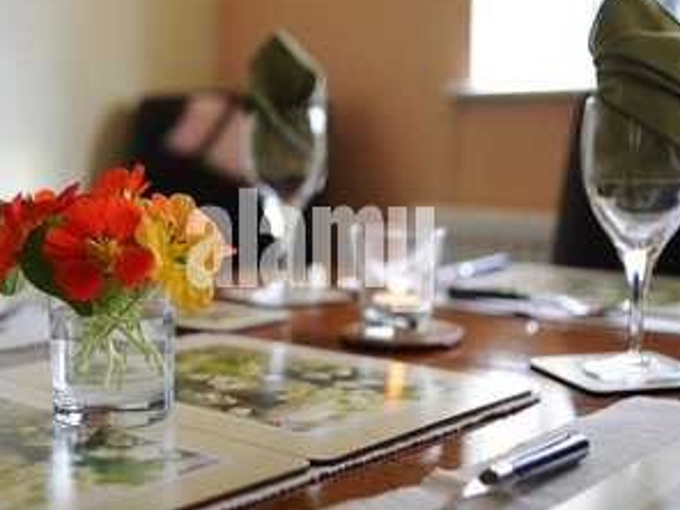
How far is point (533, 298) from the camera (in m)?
1.151
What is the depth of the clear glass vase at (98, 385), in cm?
59.6
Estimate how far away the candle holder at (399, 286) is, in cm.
92.6
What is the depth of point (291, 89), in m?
1.276
